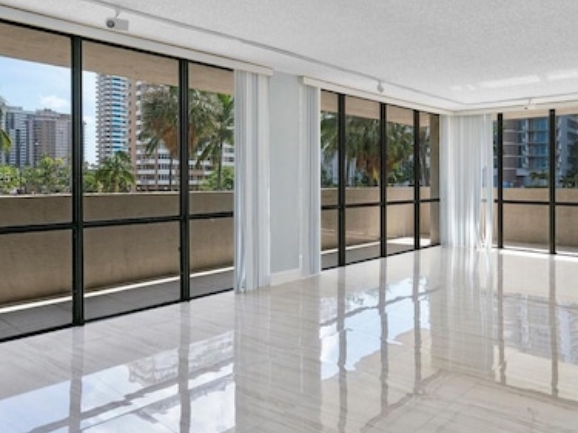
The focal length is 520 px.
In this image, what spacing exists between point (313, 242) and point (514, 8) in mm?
4296

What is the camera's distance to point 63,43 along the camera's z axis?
5.44 meters

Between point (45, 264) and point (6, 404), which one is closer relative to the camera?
point (6, 404)

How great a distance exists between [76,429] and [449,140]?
938 cm

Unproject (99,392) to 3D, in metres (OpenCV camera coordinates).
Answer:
(-1.26, 1.17, 3.61)

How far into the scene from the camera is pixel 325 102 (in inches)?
325

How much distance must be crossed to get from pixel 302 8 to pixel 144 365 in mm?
3149

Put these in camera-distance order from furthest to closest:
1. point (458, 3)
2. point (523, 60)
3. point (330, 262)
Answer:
1. point (330, 262)
2. point (523, 60)
3. point (458, 3)

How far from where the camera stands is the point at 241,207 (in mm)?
6447

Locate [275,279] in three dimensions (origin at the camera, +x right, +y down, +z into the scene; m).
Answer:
(-0.18, 0.83, 7.04)

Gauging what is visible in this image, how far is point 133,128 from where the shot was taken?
256 inches

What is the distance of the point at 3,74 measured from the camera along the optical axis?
533 centimetres

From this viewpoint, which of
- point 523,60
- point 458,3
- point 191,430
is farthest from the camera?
point 523,60

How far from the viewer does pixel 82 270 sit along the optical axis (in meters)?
5.18

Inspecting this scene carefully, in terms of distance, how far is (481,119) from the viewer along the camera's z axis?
1037 centimetres

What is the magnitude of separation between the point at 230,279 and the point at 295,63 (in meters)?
3.14

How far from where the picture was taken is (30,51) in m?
5.41

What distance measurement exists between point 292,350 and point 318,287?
2.47 meters

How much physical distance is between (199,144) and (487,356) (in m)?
4.48

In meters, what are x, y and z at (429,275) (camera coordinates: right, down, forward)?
(2.07, 0.85, 7.63)

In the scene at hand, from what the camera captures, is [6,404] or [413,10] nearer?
[6,404]

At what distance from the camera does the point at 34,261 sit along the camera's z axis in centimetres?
624

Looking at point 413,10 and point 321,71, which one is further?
point 321,71
